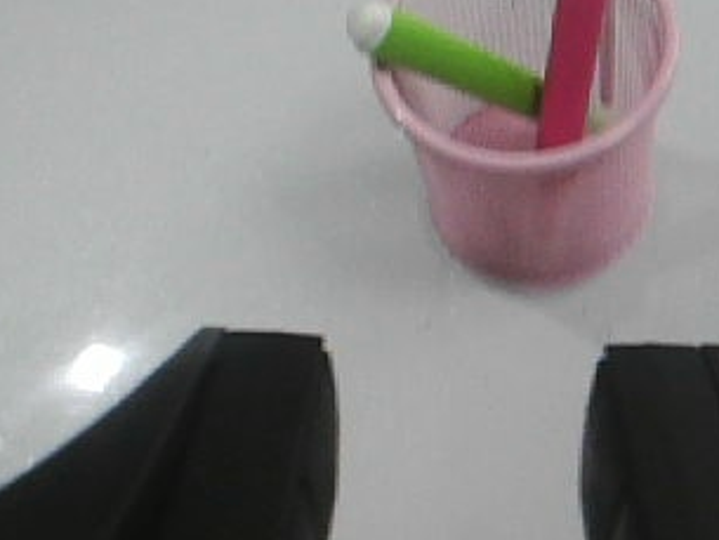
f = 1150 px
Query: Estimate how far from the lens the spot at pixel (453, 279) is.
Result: Looks like 40.7 cm.
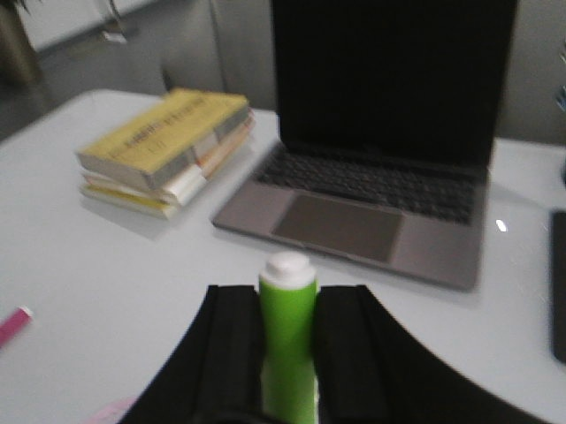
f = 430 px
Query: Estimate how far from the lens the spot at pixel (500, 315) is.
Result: Looks like 39.6 cm.
